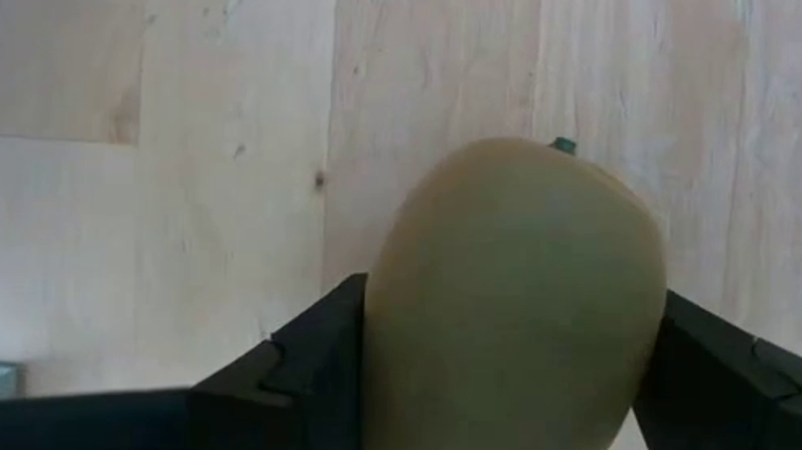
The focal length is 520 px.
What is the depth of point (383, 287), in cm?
8.3
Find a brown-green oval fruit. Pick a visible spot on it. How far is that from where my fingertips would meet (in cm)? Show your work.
Where the fingertips would meet: pixel (494, 291), depth: about 11.0 cm
Brown-green oval fruit: pixel (515, 286), depth: about 7.8 cm
Ahead = object depth - fingertip depth = 7.8 - 11.0 = -3.2 cm
Right of the fingertips: about 0.0 cm
Down from the fingertips: about -0.6 cm
Straight-line distance = sqrt(ahead^2 + right^2 + down^2) = sqrt((-3.2)^2 + 0.0^2 + (-0.6)^2) = 3.3 cm
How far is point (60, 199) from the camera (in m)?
0.123
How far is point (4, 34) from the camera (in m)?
0.123
